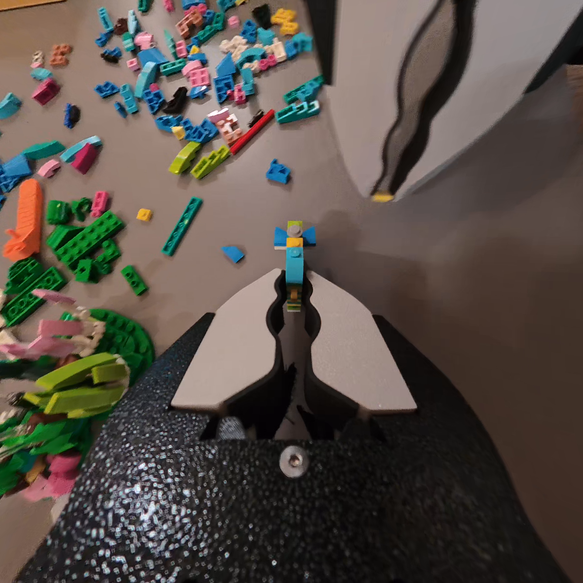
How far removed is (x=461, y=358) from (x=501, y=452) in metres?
0.048

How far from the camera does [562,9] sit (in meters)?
0.063

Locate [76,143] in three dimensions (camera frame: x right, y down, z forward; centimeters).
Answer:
(-18.8, -13.0, 21.4)

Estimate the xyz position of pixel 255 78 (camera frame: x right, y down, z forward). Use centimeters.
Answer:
(-3.0, -17.9, 20.6)

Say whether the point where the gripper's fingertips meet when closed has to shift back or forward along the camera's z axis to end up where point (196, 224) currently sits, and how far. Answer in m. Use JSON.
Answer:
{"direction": "forward", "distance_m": 0.036}

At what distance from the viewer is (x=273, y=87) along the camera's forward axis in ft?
0.659

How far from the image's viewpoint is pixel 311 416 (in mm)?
140

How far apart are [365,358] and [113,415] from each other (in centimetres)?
7.0

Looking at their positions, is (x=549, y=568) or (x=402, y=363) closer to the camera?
(x=549, y=568)

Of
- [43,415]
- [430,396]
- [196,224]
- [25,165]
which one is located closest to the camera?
[430,396]

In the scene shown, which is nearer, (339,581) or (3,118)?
(339,581)

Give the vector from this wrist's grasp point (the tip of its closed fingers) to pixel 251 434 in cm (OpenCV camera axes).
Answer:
(-2.3, 9.2, -0.3)

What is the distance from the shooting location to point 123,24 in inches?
9.31

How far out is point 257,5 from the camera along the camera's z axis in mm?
226

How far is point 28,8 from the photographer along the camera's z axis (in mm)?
270

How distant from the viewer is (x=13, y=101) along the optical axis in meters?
0.229

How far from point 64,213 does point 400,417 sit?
0.257 meters

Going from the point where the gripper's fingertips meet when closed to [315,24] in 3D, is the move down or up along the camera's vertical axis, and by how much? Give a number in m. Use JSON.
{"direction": "up", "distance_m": 0.068}

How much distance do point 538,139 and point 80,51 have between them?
1.326ft

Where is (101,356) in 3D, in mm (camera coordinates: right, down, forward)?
(-104, 35, 133)

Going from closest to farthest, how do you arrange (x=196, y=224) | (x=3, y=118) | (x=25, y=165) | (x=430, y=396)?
1. (x=430, y=396)
2. (x=196, y=224)
3. (x=25, y=165)
4. (x=3, y=118)

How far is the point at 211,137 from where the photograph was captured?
194mm

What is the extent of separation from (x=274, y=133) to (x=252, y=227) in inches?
3.17

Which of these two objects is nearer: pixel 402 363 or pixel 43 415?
pixel 402 363

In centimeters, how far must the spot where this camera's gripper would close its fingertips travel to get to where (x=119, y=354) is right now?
12.1

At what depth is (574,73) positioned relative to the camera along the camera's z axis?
20.9 cm

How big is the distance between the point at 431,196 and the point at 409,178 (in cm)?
7.0
